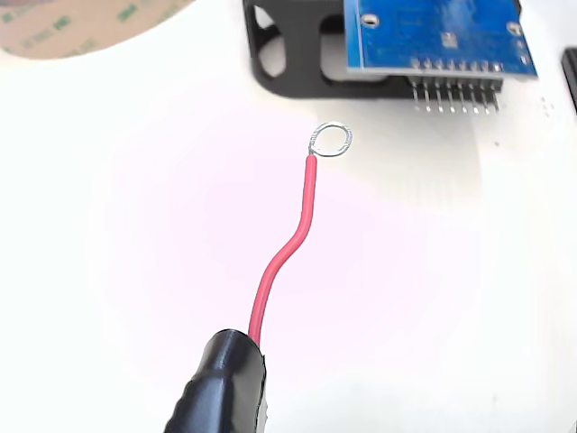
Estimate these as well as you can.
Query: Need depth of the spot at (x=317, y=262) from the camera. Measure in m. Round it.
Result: 0.29 m
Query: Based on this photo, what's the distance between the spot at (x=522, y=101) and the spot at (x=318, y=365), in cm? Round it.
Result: 19 cm
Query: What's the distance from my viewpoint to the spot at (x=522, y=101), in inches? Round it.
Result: 13 in
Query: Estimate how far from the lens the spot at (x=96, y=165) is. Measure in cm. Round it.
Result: 33 cm
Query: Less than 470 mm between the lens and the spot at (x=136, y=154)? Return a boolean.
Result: True
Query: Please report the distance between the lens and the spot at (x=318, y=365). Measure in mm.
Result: 269 mm
